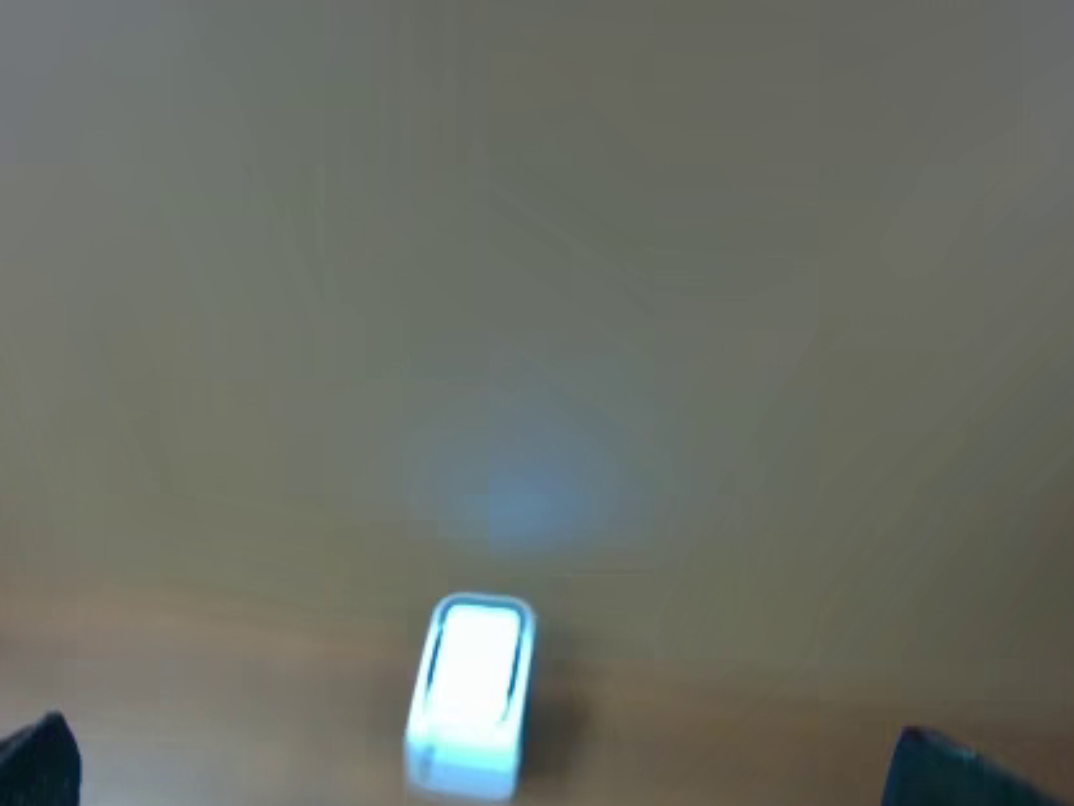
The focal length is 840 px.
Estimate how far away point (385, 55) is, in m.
0.518
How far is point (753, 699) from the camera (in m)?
0.725
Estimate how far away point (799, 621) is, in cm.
69.4
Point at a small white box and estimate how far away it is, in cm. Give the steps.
Location: (464, 737)
Edges: (456, 797), (482, 595)
Apparent size = √((482 − 456)² + (797 − 595)²) = 204 px
True size ≈ 16.3 cm
Distance = focal length × true size / apparent size = 840 × 16.3 / 204 = 67.1 cm
